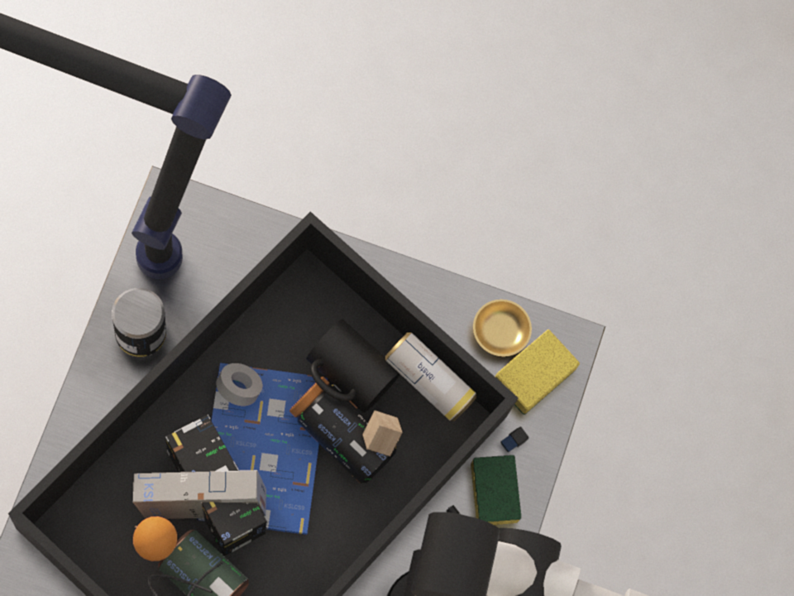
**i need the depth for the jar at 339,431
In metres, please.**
2.8

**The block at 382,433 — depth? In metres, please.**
2.8

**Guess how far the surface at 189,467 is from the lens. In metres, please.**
2.7

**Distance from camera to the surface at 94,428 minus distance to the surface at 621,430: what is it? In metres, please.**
-1.1

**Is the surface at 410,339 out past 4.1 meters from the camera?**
No.

